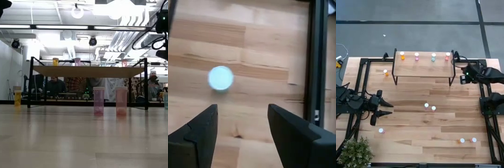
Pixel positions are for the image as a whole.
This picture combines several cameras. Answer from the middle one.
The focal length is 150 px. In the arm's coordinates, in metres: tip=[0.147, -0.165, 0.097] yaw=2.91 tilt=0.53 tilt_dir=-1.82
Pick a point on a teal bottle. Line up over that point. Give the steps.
Teal bottle: at (220, 77)
Spot straight below the gripper: (238, 109)
Error right in the picture ~ -0.023 m
Error up in the picture ~ 0.035 m
Picture right, in the arm's axes = (cos(yaw), sin(yaw)) = (cos(2.91), sin(2.91)) = (-0.973, 0.230)
Picture up, in the arm's axes = (-sin(yaw), cos(yaw)) = (-0.230, -0.973)
Move = error right * picture right + error up * picture up = -0.023 * (-0.973, 0.230) + 0.035 * (-0.230, -0.973) = (0.014, -0.039) m
New position = tip + move = (0.147, -0.165) + (0.014, -0.039) = (0.161, -0.204) m
Length of the move = sqrt(0.014**2 + (-0.039)**2) = 0.041 m
Lined up to begin with (within 0.02 m)? 0.041 >= 0.02, so no
